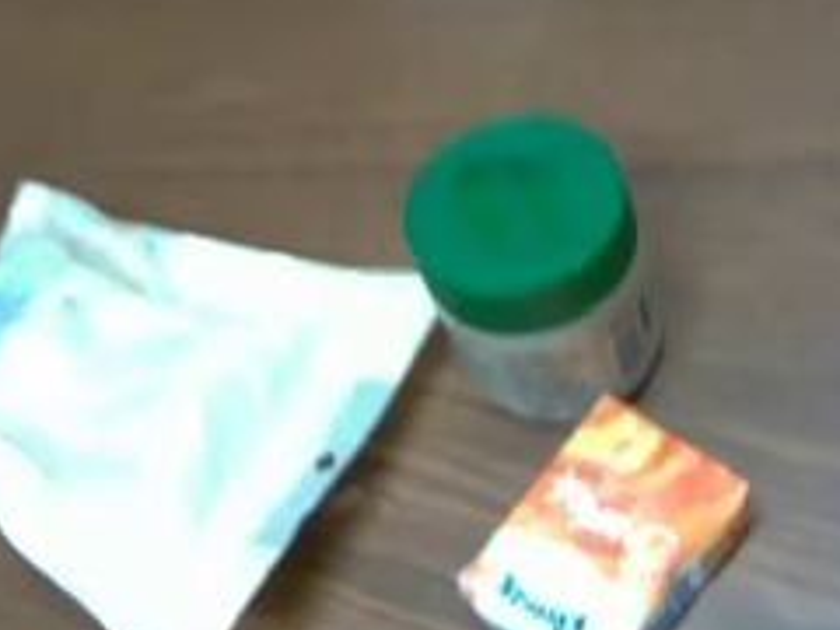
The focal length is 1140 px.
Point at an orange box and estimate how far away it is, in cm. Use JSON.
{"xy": [610, 547], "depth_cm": 31.9}
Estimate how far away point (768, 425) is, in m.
0.354
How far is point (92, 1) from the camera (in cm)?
60.2
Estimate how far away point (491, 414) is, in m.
0.389
